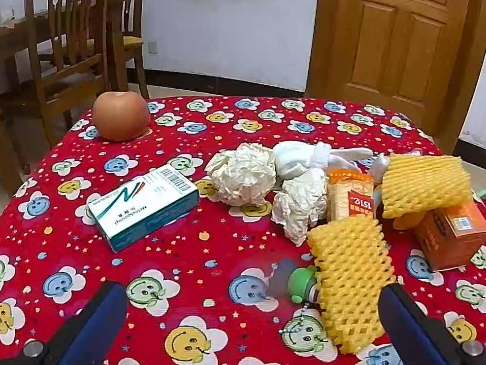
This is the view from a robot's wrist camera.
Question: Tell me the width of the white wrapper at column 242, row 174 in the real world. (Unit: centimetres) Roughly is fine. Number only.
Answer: 5

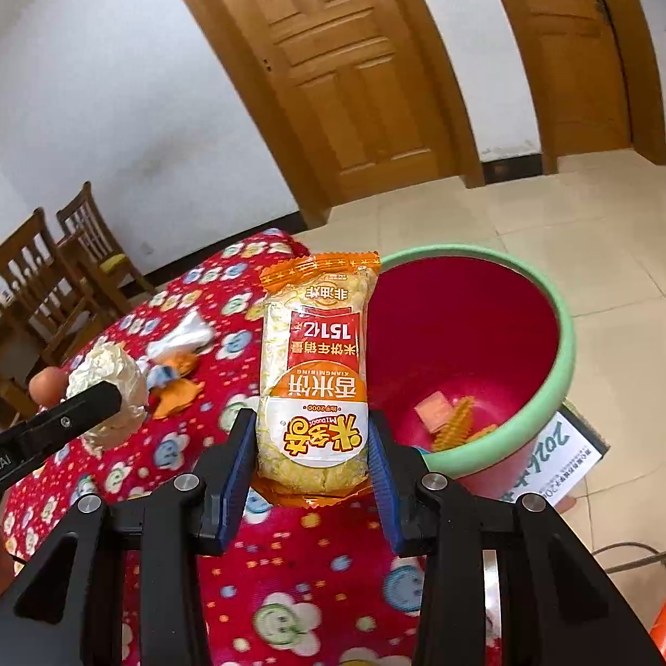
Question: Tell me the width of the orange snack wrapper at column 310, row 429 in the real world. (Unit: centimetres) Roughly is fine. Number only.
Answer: 4

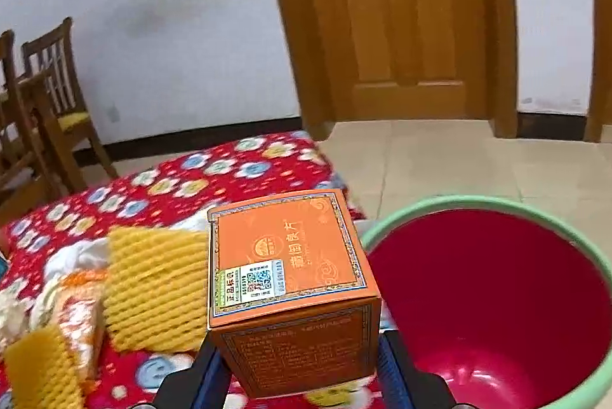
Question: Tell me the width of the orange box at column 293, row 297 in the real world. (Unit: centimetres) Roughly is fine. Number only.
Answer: 4

